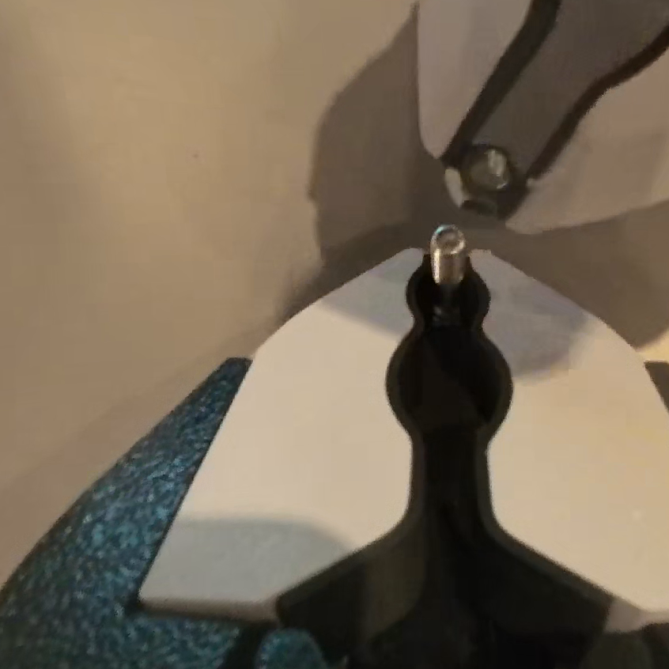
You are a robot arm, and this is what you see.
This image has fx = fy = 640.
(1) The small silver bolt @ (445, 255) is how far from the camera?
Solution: Its depth is about 11.5 cm.
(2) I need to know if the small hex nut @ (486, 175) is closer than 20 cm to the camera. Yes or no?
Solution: Yes
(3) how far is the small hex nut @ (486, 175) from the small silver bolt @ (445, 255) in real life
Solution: They're about 2.7 cm apart.
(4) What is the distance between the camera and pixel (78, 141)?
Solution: Depth: 16.9 cm.
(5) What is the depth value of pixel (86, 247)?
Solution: Depth: 16.2 cm.
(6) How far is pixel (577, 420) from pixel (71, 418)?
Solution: That's roughly 11.4 cm.
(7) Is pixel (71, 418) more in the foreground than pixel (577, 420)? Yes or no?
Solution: No
